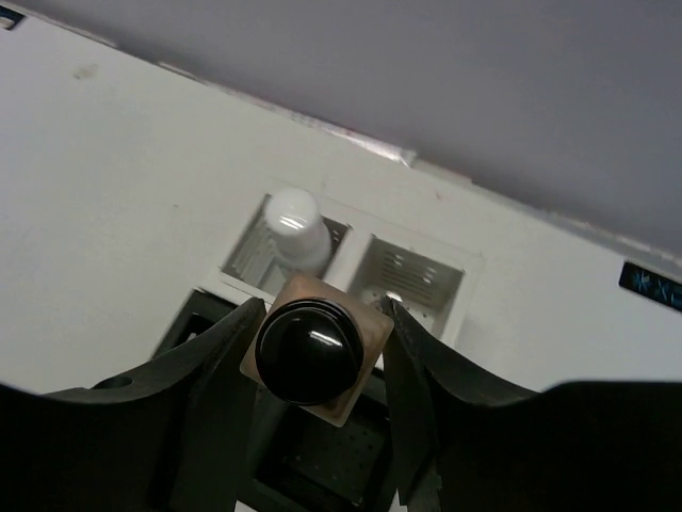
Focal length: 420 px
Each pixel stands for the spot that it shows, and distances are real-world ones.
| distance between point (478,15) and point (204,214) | 33.8 cm. |
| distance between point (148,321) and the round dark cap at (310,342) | 38.1 cm. |
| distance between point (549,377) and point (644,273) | 15.7 cm. |
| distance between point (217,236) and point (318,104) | 20.4 cm. |
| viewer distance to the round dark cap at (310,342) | 11.0 cm. |
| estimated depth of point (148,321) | 43.6 cm. |
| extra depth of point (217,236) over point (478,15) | 14.6 cm. |
